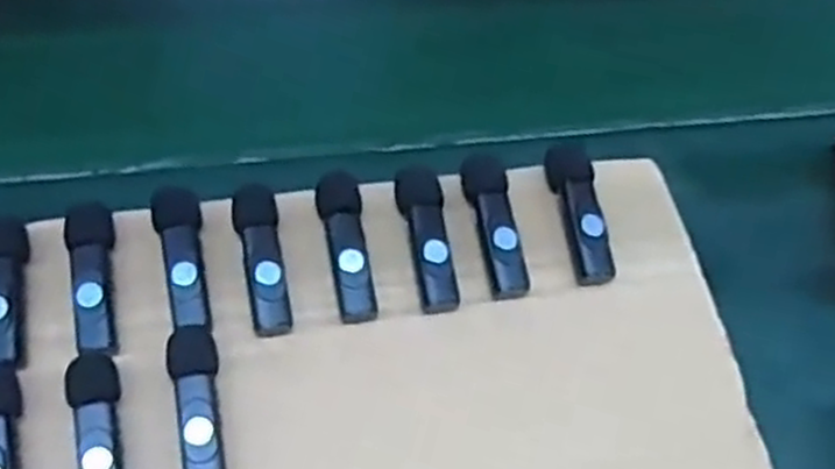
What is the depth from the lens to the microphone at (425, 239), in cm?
39.0
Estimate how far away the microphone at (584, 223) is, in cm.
39.9
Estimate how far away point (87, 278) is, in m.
0.367
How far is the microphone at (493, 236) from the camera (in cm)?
39.5
